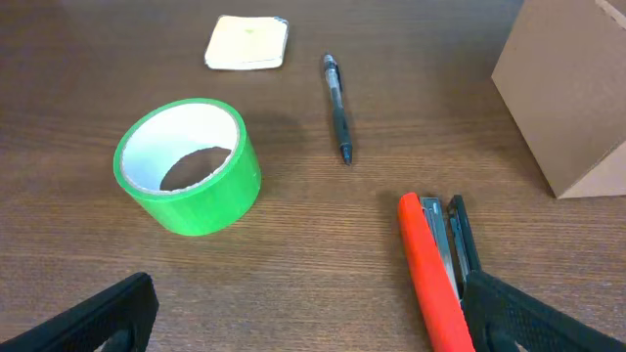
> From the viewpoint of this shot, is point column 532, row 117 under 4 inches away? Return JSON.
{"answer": false}
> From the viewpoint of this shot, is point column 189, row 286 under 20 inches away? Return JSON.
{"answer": true}
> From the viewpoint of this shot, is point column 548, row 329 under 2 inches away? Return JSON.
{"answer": false}
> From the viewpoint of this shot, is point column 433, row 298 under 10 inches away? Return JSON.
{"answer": true}
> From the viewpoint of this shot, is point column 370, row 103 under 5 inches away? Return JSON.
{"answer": false}
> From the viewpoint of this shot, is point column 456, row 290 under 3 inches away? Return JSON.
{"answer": false}
